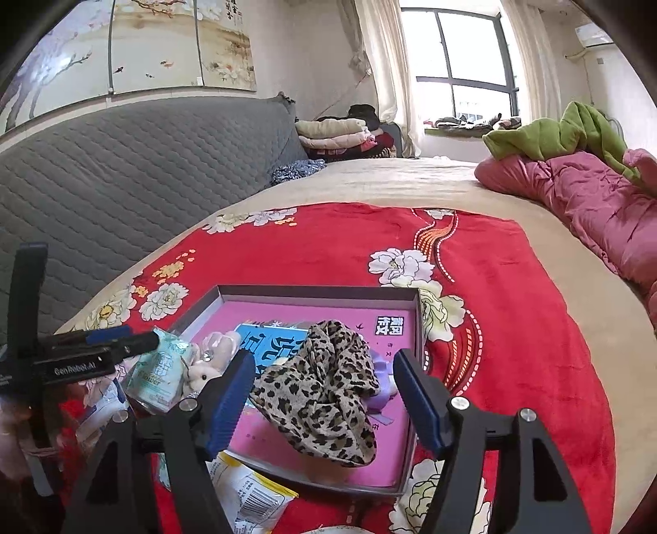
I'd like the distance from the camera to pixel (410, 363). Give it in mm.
99 millimeters.
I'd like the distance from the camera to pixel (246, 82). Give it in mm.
1288 millimeters.
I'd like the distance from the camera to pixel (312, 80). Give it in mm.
2093 millimeters.
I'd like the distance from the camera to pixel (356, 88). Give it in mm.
2061 millimeters.
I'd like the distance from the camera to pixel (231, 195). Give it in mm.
1024 millimeters.
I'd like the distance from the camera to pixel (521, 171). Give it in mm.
596 millimeters.
